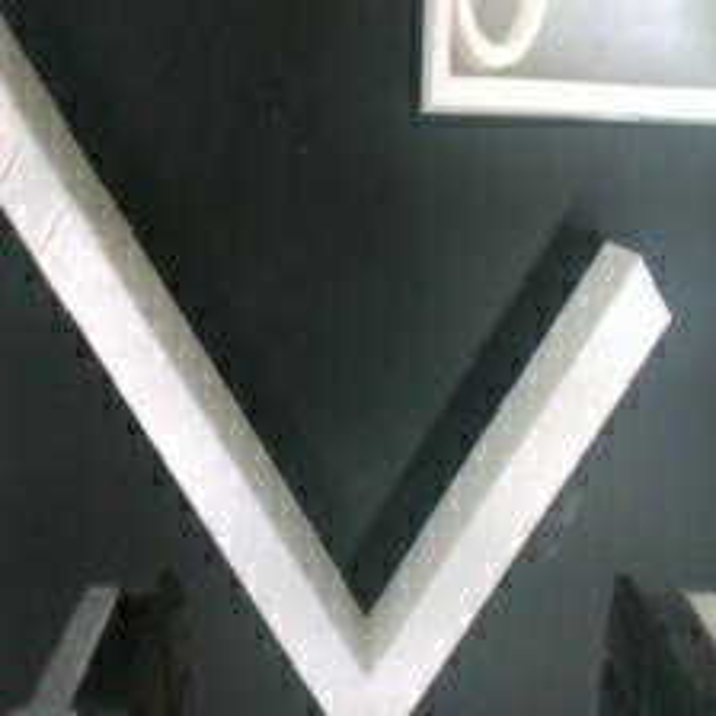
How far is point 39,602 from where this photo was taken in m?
0.246

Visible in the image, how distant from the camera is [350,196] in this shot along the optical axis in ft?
0.731

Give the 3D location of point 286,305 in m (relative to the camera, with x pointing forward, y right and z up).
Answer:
(0.229, -0.035, 0.012)

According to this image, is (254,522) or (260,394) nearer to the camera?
(254,522)

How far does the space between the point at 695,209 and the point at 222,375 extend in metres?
0.220

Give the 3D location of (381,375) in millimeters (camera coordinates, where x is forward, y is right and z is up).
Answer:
(233, 9, -6)

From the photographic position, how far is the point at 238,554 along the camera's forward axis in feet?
0.686

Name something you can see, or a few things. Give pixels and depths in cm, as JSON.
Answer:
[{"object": "white angled bar", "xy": [161, 369], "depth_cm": 19.9}]

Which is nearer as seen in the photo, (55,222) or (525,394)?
(55,222)

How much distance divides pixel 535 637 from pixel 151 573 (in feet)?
0.621

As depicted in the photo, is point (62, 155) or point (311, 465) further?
point (311, 465)

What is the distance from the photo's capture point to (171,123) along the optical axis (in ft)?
0.717

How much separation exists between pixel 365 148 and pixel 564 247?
0.093 meters

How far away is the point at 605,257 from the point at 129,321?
19.9 centimetres

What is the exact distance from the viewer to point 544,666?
25.5 centimetres

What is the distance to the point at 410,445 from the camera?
238mm

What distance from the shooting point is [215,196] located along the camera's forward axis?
8.74 inches

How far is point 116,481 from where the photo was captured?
9.40 inches
